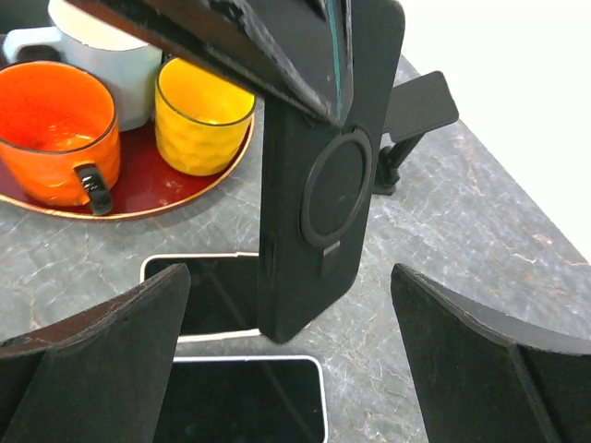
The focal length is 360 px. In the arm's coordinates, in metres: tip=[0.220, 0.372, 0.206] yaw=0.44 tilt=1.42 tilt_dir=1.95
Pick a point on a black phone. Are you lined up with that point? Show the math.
Black phone: pixel (220, 311)
Where the gripper would land if it went straight down: (289, 272)
Gap right in the picture ≈ -0.002 m
Gap up in the picture ≈ 0.036 m (measured in the arm's xy plane; from this camera angle, the point appears below the landing spot)
Picture right, in the arm's axes = (cos(yaw), sin(yaw)) = (cos(0.44), sin(0.44)) = (0.905, 0.426)
Picture up, in the arm's axes = (-sin(yaw), cos(yaw)) = (-0.426, 0.905)
Move = gap right * picture right + gap up * picture up = -0.002 * (0.905, 0.426) + 0.036 * (-0.426, 0.905) = (-0.017, 0.032) m
Goal = tip + move = (0.220, 0.372) + (-0.017, 0.032) = (0.203, 0.404) m
Length of the move = sqrt((-0.017)^2 + 0.032^2) = 0.036 m
Lined up (within 0.02 m)? 0.036 >= 0.02, so no
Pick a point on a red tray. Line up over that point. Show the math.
Red tray: pixel (150, 188)
Where the gripper would land if it went straight down: (289, 272)
Gap right in the picture ≈ -0.079 m
Gap up in the picture ≈ 0.149 m
Picture right, in the arm's axes = (cos(yaw), sin(yaw)) = (cos(0.44), sin(0.44)) = (0.905, 0.426)
Picture up, in the arm's axes = (-sin(yaw), cos(yaw)) = (-0.426, 0.905)
Move = gap right * picture right + gap up * picture up = -0.079 * (0.905, 0.426) + 0.149 * (-0.426, 0.905) = (-0.135, 0.101) m
Goal = tip + move = (0.220, 0.372) + (-0.135, 0.101) = (0.085, 0.473) m
Length of the move = sqrt((-0.135)^2 + 0.101^2) = 0.169 m
Lined up already (within 0.02 m)? 0.169 >= 0.02, so no
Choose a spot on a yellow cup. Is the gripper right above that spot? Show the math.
Yellow cup: pixel (204, 113)
Where the gripper would land if it went straight down: (289, 272)
Gap right in the picture ≈ -0.042 m
Gap up in the picture ≈ 0.246 m
Picture right, in the arm's axes = (cos(yaw), sin(yaw)) = (cos(0.44), sin(0.44)) = (0.905, 0.426)
Picture up, in the arm's axes = (-sin(yaw), cos(yaw)) = (-0.426, 0.905)
Move = gap right * picture right + gap up * picture up = -0.042 * (0.905, 0.426) + 0.246 * (-0.426, 0.905) = (-0.143, 0.205) m
Goal = tip + move = (0.220, 0.372) + (-0.143, 0.205) = (0.077, 0.577) m
Length of the move = sqrt((-0.143)^2 + 0.205^2) = 0.250 m
Lined up (within 0.02 m)? 0.250 >= 0.02, so no
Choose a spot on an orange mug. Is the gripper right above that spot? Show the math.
Orange mug: pixel (58, 115)
Where the gripper would land if it went straight down: (289, 272)
Gap right in the picture ≈ -0.158 m
Gap up in the picture ≈ 0.173 m
Picture right, in the arm's axes = (cos(yaw), sin(yaw)) = (cos(0.44), sin(0.44)) = (0.905, 0.426)
Picture up, in the arm's axes = (-sin(yaw), cos(yaw)) = (-0.426, 0.905)
Move = gap right * picture right + gap up * picture up = -0.158 * (0.905, 0.426) + 0.173 * (-0.426, 0.905) = (-0.217, 0.089) m
Goal = tip + move = (0.220, 0.372) + (-0.217, 0.089) = (0.003, 0.461) m
Length of the move = sqrt((-0.217)^2 + 0.089^2) = 0.235 m
Lined up (within 0.02 m)? 0.235 >= 0.02, so no
